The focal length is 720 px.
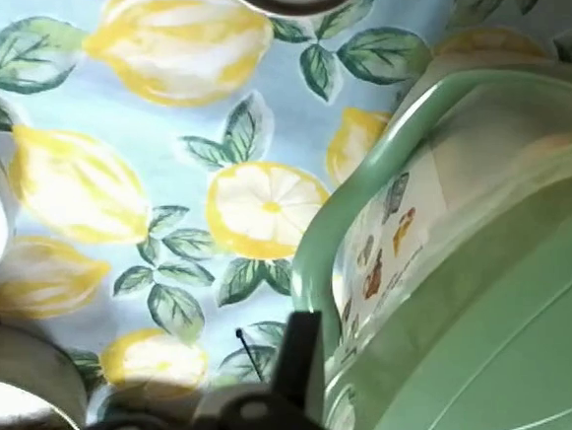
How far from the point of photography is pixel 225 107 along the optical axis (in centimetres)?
41.3

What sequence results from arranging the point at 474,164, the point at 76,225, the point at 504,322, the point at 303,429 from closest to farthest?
the point at 303,429
the point at 504,322
the point at 474,164
the point at 76,225

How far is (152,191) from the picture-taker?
44.5 centimetres

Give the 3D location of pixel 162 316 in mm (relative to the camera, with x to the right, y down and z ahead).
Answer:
(-82, 69, 506)

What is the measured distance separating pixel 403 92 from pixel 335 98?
0.039 metres

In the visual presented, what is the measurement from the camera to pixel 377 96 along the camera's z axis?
40.9 centimetres

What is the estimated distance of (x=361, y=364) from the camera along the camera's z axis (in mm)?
259

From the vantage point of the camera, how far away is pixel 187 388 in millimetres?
550

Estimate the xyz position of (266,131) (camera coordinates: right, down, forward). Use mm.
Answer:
(-10, -47, 421)

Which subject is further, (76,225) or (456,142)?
(76,225)

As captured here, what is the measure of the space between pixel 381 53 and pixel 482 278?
20.2cm

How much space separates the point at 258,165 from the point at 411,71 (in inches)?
4.13

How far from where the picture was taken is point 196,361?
20.98 inches

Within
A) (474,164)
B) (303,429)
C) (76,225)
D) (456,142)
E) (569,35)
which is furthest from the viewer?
(76,225)

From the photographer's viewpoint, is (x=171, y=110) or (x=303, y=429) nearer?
(x=303, y=429)

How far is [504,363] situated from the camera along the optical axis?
0.228 metres

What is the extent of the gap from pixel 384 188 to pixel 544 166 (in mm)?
134

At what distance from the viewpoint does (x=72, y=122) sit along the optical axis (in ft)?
1.372

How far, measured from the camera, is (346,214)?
357mm

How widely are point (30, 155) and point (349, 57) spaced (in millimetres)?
187

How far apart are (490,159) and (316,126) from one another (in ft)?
0.507

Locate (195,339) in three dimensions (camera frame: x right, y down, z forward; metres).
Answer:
(-0.063, 0.088, 0.521)

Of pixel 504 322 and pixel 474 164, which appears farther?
pixel 474 164
